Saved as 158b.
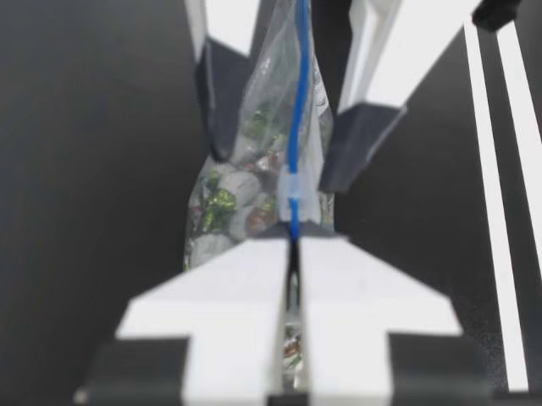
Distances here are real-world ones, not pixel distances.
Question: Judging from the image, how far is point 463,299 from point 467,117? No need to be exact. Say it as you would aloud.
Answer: Fifteen centimetres

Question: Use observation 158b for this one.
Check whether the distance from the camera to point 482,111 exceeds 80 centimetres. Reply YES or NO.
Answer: NO

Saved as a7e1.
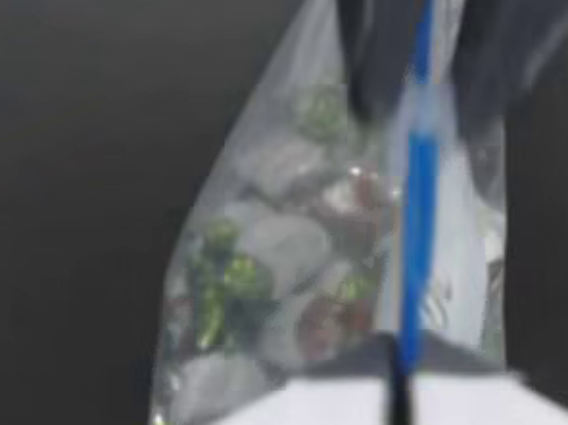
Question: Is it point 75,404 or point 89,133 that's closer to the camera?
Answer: Point 75,404

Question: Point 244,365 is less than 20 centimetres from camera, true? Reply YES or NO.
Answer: NO

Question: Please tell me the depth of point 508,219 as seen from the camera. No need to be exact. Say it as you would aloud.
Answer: Thirty-four centimetres

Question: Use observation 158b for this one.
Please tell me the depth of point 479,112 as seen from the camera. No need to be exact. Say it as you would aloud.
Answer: Thirty-nine centimetres

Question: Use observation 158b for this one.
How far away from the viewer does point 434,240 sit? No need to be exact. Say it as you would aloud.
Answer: Thirty-two centimetres

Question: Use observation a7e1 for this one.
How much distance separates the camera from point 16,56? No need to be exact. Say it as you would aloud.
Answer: Thirty-seven centimetres

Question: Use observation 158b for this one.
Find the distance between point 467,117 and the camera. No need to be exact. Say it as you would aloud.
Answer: Thirty-nine centimetres

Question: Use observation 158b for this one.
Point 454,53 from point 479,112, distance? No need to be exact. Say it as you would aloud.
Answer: Seven centimetres

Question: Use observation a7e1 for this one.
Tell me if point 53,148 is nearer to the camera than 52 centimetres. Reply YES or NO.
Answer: YES

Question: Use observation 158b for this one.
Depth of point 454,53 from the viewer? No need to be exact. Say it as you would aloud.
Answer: Forty-three centimetres

